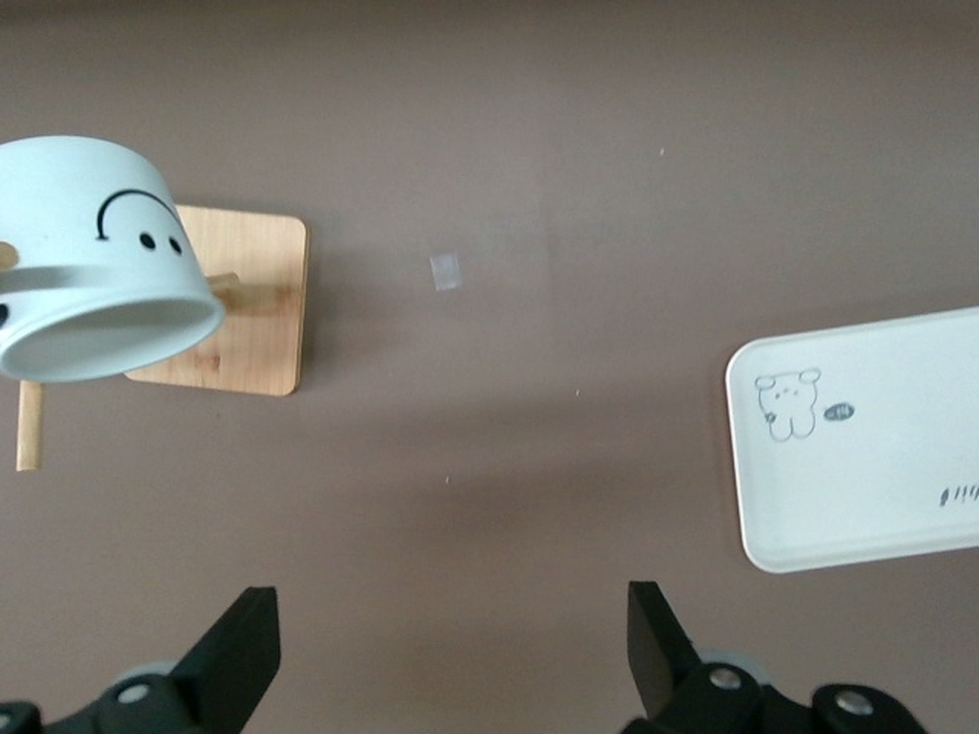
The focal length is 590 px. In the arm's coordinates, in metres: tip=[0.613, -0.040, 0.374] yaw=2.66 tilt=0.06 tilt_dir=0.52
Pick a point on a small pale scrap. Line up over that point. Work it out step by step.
Small pale scrap: pixel (447, 274)
Going straight down, the gripper lands at: (495, 385)
Error right in the picture ≈ -0.041 m
Error up in the picture ≈ 0.100 m
Picture right, in the arm's axes = (cos(yaw), sin(yaw)) = (cos(2.66), sin(2.66)) = (-0.886, 0.463)
Picture up, in the arm's axes = (-sin(yaw), cos(yaw)) = (-0.463, -0.886)
Move = error right · picture right + error up · picture up = -0.041 · (-0.886, 0.463) + 0.100 · (-0.463, -0.886) = (-0.010, -0.108) m
Target = tip + move = (0.613, -0.040) + (-0.010, -0.108) = (0.603, -0.148) m
Distance to move = √((-0.010)² + (-0.108)²) = 0.108 m
Lined up to begin with (within 0.02 m)? 0.108 ≥ 0.02, so no
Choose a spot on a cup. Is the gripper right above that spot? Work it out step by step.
Cup: pixel (103, 286)
Going straight down, the gripper lands at: (495, 385)
Error right in the picture ≈ -0.168 m
Error up in the picture ≈ 0.090 m
Picture right, in the arm's axes = (cos(yaw), sin(yaw)) = (cos(2.66), sin(2.66)) = (-0.886, 0.463)
Picture up, in the arm's axes = (-sin(yaw), cos(yaw)) = (-0.463, -0.886)
Move = error right · picture right + error up · picture up = -0.168 · (-0.886, 0.463) + 0.090 · (-0.463, -0.886) = (0.107, -0.158) m
Target = tip + move = (0.613, -0.040) + (0.107, -0.158) = (0.720, -0.198) m
Distance to move = √(0.107² + (-0.158)²) = 0.191 m
Lined up (within 0.02 m)? 0.191 ≥ 0.02, so no
